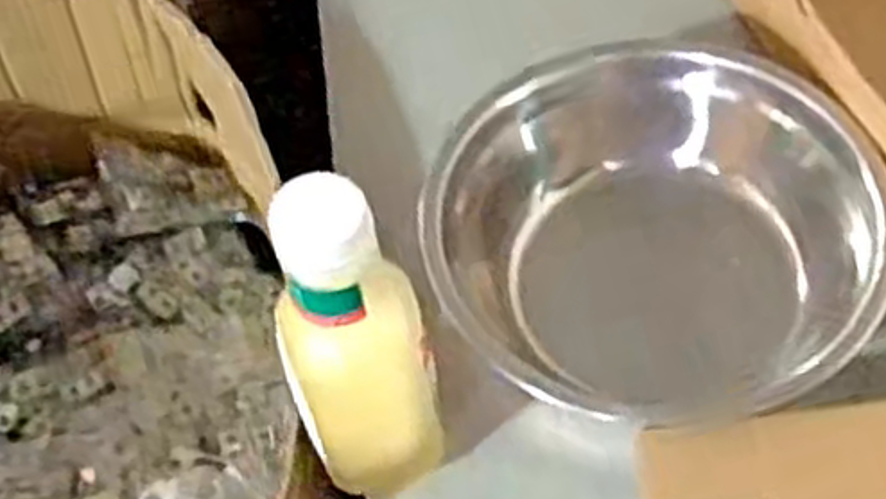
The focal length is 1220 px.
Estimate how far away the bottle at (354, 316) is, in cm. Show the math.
Edges: (309, 172), (392, 492)
Actual size ≈ 15.1 cm
Apparent size = √((392 − 309)² + (492 − 172)²) = 331 px
Depth = focal length × actual size / apparent size = 1220 × 15.1 / 331 = 55.7 cm
